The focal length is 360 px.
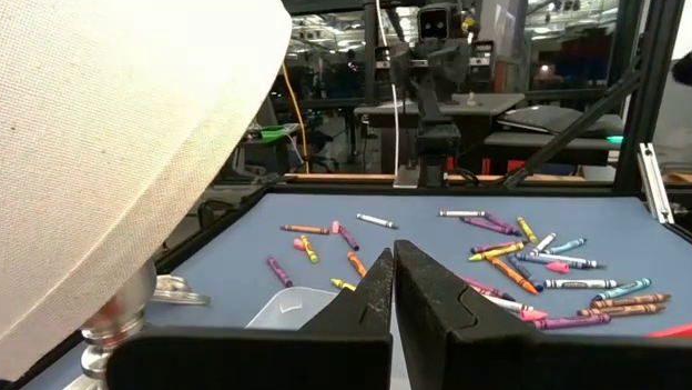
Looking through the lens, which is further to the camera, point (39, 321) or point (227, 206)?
point (227, 206)

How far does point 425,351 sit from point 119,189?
0.306 ft

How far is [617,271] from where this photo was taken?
43.8 centimetres

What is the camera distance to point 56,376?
0.320 metres

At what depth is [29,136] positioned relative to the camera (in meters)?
0.093

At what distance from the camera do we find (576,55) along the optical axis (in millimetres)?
3231

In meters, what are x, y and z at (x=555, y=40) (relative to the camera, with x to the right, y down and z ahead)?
(1.937, -1.428, 3.279)

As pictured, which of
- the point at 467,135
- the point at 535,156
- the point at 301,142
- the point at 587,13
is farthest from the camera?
the point at 587,13

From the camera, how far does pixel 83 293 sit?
0.111m

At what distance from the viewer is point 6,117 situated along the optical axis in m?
0.091

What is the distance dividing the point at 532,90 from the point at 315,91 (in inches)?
83.89

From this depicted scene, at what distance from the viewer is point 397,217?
643 millimetres

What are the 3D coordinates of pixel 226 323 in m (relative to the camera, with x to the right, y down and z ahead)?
(-0.127, 0.137, 0.382)

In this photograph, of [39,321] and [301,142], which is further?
[301,142]

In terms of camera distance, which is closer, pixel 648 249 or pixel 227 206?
pixel 648 249

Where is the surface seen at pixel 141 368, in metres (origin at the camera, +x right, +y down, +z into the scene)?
(-0.021, 0.018, 0.037)

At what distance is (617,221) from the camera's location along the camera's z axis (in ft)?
1.887

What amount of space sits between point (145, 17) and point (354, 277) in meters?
0.393

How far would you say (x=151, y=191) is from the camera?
10.6cm

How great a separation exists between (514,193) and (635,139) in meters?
0.224

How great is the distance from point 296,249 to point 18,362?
42.8 centimetres

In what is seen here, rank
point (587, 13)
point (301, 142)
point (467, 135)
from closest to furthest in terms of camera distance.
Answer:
point (467, 135), point (301, 142), point (587, 13)

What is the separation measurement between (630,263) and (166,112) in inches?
21.94
